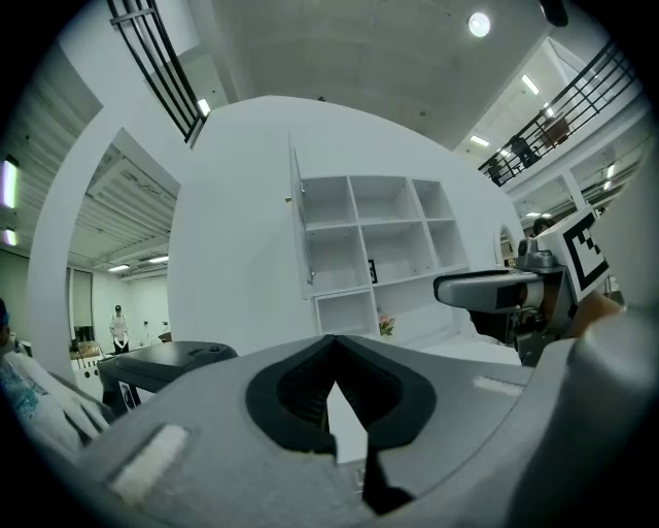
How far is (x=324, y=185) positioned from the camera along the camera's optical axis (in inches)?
33.94

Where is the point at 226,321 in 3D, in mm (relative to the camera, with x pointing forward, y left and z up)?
(845, 664, -378)

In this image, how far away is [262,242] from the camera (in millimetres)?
954

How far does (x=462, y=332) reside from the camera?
34.15 inches

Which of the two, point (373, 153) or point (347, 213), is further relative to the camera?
point (373, 153)

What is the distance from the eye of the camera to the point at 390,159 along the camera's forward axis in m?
1.165

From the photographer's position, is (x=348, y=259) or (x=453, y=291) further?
(x=348, y=259)

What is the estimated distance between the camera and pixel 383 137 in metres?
1.222

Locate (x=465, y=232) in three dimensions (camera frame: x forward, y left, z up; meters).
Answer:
(1.097, -1.186, 0.257)

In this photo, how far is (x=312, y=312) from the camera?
0.902 metres

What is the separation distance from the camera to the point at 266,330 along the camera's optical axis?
0.859 metres

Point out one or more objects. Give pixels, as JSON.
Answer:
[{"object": "door", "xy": [300, 232]}]

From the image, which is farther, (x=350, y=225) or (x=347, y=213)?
(x=347, y=213)

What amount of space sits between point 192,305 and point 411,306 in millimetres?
1495

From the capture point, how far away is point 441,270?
0.761 metres

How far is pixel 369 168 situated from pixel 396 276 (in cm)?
87.2

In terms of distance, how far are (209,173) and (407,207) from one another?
1.580 meters

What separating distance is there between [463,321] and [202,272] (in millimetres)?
1861
